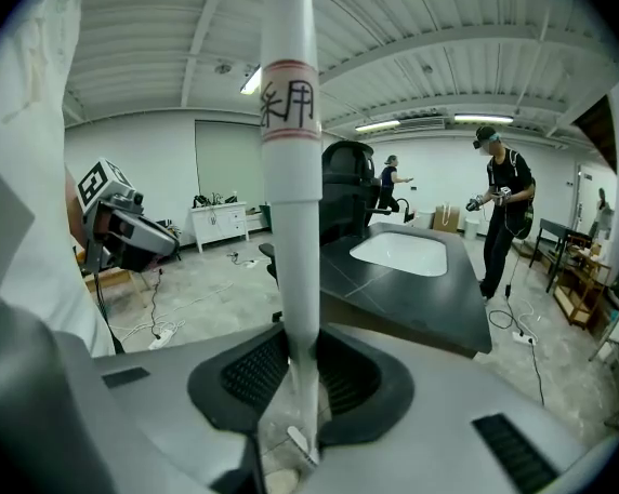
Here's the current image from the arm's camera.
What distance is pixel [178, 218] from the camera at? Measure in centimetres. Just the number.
247.8
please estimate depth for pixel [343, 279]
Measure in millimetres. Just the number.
365
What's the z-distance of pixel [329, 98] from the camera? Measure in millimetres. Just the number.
2446
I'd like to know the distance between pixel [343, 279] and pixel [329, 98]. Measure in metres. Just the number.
3.577
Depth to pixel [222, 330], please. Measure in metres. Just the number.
1.105
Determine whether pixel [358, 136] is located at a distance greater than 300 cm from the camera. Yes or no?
Yes
